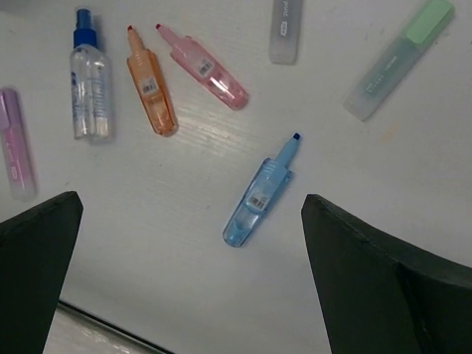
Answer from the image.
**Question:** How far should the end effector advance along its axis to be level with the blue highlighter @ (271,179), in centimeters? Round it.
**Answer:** Estimated 12 cm.

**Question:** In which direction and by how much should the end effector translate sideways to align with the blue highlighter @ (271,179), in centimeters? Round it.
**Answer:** 6 cm to the right, approximately.

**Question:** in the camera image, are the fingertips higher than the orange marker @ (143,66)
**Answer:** No.

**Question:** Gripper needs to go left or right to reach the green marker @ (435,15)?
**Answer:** Right, I think.

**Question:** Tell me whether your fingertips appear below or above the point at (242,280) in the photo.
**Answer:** In the photo, the fingertips are above the point at (242,280).

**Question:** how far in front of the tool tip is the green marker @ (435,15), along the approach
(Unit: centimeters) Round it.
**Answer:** It's 21 cm.

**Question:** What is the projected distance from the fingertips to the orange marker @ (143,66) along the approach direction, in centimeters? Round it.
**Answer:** Estimated 22 cm.

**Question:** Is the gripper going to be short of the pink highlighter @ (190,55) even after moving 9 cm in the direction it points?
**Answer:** yes

